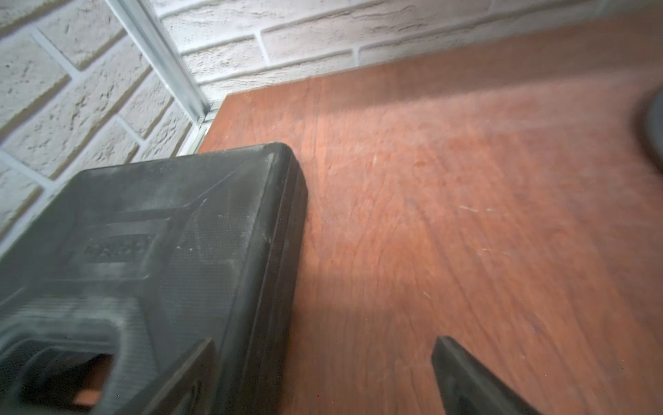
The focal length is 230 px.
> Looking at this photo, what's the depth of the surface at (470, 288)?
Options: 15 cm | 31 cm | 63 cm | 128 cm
15 cm
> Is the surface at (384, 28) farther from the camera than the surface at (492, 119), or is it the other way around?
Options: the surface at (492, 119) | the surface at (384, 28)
the surface at (384, 28)
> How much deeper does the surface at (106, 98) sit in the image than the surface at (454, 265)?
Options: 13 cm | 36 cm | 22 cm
13 cm
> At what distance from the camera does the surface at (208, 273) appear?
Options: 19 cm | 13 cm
13 cm
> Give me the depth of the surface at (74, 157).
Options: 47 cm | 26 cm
26 cm
